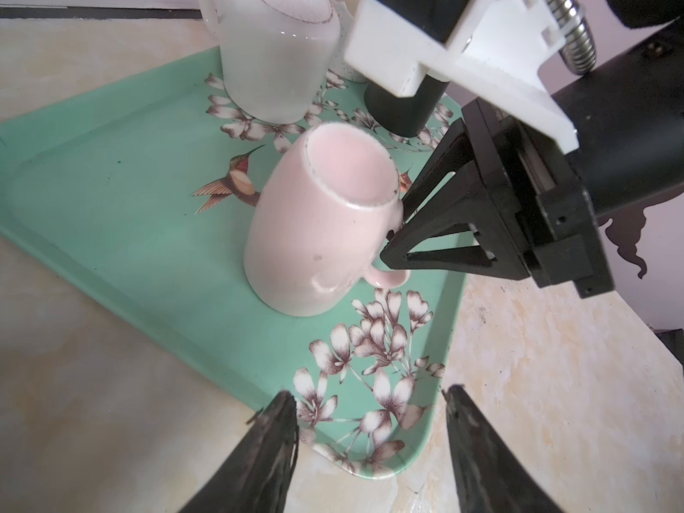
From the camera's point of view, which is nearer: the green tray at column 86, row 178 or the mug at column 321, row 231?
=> The mug, it seems.
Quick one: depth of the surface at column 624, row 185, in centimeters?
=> Roughly 10.2 centimeters.
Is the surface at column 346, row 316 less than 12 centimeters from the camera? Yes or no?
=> No.
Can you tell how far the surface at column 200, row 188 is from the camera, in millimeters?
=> I'd say 219 millimeters.
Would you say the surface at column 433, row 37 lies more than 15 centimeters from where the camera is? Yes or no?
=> No.
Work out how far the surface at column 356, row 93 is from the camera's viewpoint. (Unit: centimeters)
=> Its depth is about 34.8 centimeters.
